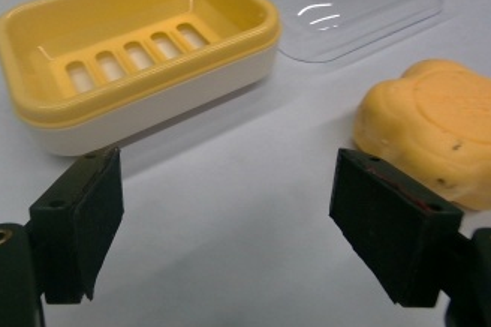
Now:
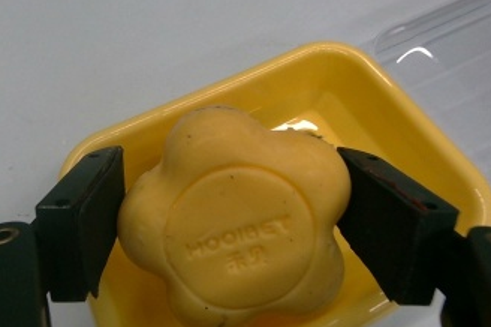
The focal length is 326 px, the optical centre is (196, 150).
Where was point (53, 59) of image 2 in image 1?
[12, 7]
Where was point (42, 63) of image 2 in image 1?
[4, 9]
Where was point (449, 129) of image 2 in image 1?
[293, 24]
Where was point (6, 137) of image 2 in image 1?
out of view
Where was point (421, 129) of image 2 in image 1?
out of view
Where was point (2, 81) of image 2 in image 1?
out of view
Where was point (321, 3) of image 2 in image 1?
out of view
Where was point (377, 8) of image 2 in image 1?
out of view
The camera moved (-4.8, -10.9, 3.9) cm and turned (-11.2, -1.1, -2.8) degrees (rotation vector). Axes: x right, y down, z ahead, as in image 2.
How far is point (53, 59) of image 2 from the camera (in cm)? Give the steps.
Match in image 1: (12, 7)
Lens distortion: small
Corrected for the turn = (12, 7) rotated by (11.2, 1.1, 2.8) degrees = (9, -85)
Parallax in y = -85 - 59 = -144 px
Pixels from centre = -85 - 150 = -235 px
Depth = (focal length · move down - pixels from centre · move ahead) / parallax = (326 · (-10.9) - (-235) · 3.9) / (-144) = (-3553.4 - (-916.5)) / (-144) = -2636.9 / (-144) = 18.3 cm
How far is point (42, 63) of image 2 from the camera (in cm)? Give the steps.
Match in image 1: (4, 9)
Lens distortion: small
Corrected for the turn = (4, 9) rotated by (11.2, 1.1, 2.8) degrees = (0, -83)
Parallax in y = -83 - 63 = -146 px
Pixels from centre = -83 - 150 = -233 px
Depth = (focal length · move down - pixels from centre · move ahead) / parallax = (326 · (-10.9) - (-233) · 3.9) / (-146) = (-3553.4 - (-908.7)) / (-146) = -2644.7 / (-146) = 18.1 cm
